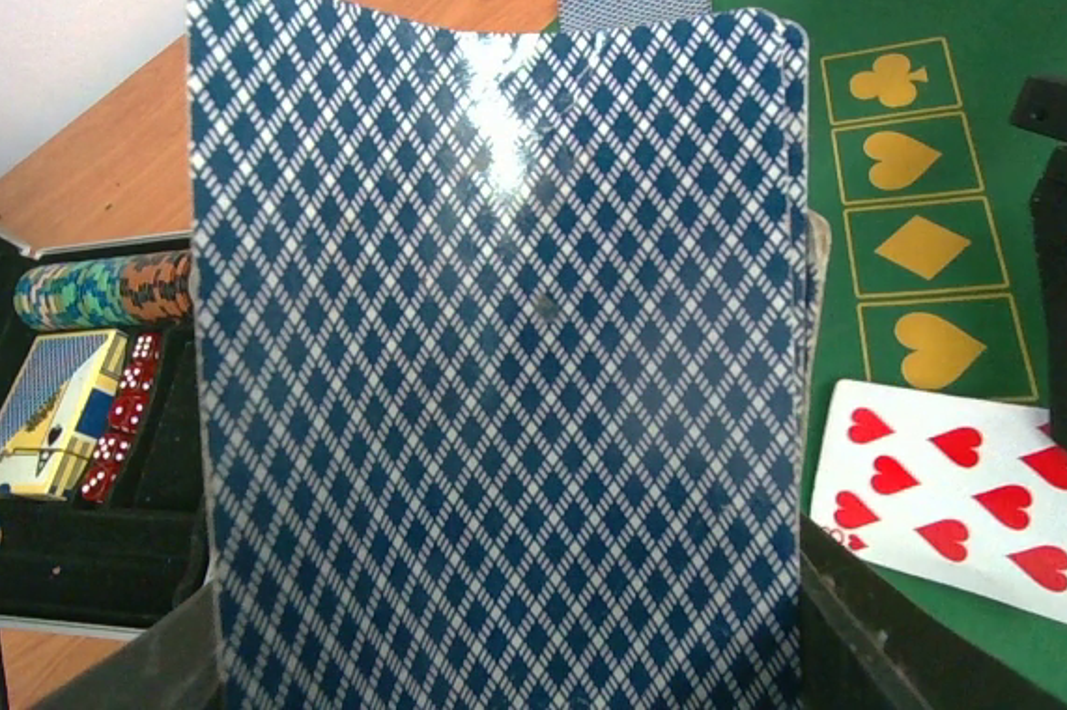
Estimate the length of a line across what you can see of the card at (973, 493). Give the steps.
Actual span ≈ 6.3 cm
Endpoints: (946, 584), (1002, 403)
Apparent span = sqrt((1002 - 946)^2 + (584 - 403)^2) = 189 px
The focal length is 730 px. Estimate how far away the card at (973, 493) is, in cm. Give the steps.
Depth = focal length * actual span / apparent span = 730 * 6.3 / 189 = 24.3 cm
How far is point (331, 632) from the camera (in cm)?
6.3
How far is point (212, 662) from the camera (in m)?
0.059
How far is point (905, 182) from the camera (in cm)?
31.5
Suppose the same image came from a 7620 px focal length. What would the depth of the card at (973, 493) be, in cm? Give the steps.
Depth = focal length * actual span / apparent span = 7620 * 6.3 / 189 = 254.0 cm
